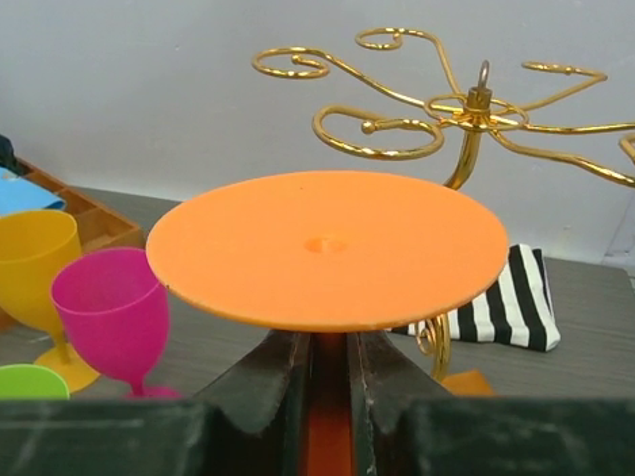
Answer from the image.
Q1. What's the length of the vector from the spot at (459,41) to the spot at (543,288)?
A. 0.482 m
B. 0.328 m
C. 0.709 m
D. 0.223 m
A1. B

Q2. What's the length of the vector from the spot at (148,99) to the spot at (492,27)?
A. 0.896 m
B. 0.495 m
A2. B

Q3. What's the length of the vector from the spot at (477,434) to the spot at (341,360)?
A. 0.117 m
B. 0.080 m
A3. B

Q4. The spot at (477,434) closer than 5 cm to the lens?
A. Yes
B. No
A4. A

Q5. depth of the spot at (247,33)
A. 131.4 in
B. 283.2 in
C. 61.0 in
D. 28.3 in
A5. D

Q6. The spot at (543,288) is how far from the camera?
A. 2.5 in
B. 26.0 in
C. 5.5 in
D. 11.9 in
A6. B

